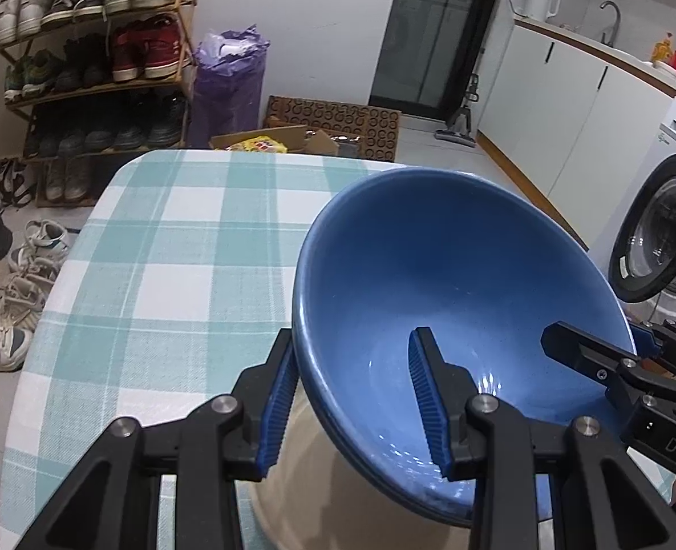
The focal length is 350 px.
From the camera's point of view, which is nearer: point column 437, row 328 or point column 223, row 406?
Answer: point column 223, row 406
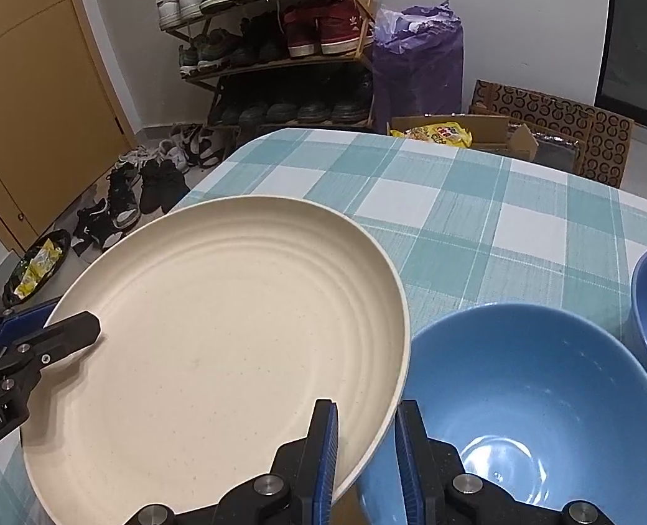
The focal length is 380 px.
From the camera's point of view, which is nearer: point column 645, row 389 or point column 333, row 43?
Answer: point column 645, row 389
